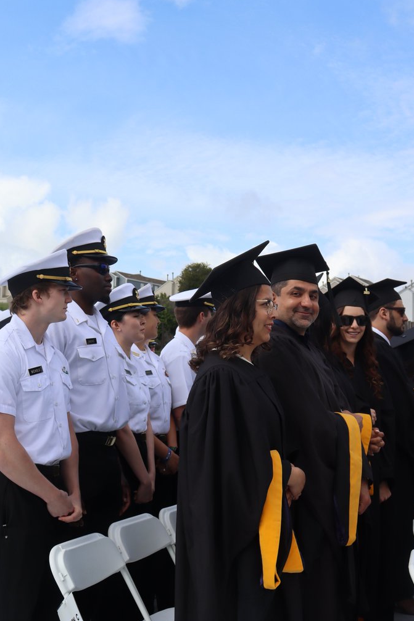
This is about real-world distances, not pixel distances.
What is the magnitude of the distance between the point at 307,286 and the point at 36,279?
4.63 ft

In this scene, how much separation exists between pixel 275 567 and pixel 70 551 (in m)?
0.87

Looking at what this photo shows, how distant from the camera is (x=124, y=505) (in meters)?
4.09

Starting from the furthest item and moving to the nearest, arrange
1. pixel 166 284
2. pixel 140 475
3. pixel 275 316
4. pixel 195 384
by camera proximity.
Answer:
pixel 166 284, pixel 140 475, pixel 275 316, pixel 195 384

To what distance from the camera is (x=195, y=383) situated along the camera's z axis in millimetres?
2874

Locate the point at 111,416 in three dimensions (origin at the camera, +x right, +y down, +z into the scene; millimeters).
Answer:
(-528, 592, 3850)

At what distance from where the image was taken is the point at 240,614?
264 cm

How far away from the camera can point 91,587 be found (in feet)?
11.6

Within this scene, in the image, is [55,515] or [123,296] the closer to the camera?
[55,515]

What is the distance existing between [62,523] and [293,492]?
1.15 m

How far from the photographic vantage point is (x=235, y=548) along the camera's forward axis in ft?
8.65

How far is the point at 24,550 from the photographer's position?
3.04m

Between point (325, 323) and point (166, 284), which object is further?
point (166, 284)

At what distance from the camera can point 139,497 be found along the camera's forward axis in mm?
4280

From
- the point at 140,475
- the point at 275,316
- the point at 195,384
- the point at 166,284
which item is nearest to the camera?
the point at 195,384

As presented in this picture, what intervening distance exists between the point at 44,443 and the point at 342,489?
137 centimetres

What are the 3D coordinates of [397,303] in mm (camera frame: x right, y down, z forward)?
(1545, -57, 5663)

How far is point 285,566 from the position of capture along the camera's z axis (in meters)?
2.78

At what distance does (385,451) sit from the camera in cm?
447

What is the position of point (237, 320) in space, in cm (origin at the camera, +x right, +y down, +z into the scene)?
(13, 4, 301)

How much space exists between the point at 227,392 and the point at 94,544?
963 mm

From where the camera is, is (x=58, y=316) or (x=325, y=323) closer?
(x=58, y=316)

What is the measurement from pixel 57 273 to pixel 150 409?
82.8 inches
